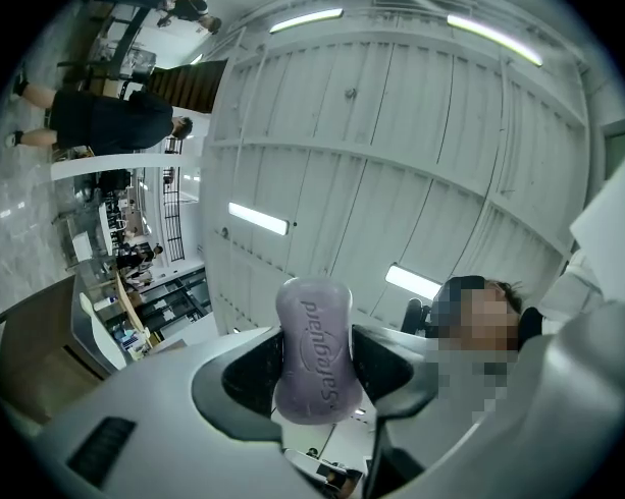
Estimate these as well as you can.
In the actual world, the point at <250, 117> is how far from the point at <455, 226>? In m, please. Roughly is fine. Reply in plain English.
distance from the point at <250, 117> to the point at <455, 226> is roughly 3.28 m
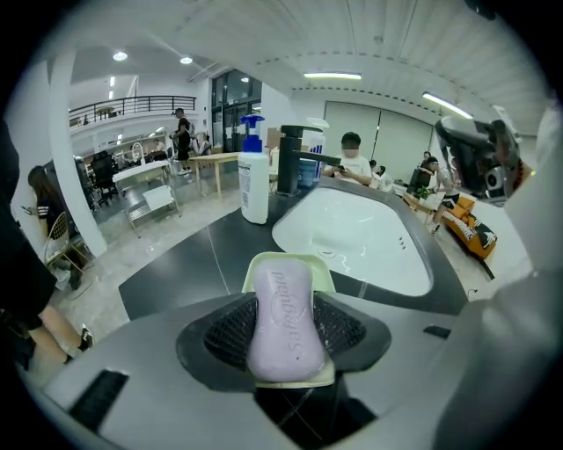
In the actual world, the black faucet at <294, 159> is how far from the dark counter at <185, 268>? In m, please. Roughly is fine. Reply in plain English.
distance from the black faucet at <294, 159> to the dark counter at <185, 268> is roughly 0.31 m
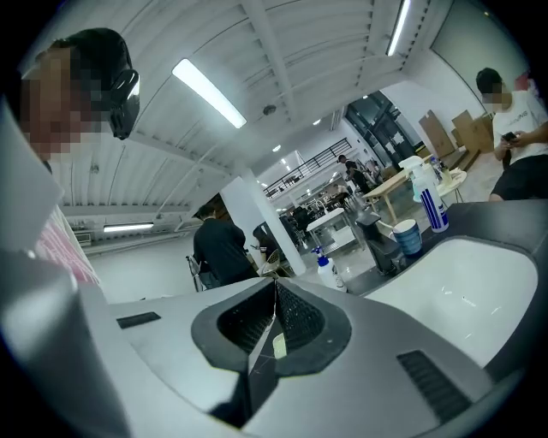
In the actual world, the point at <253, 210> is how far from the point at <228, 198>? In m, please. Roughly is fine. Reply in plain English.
distance from the point at <253, 210> to the point at <228, 198> is roughly 0.75 m
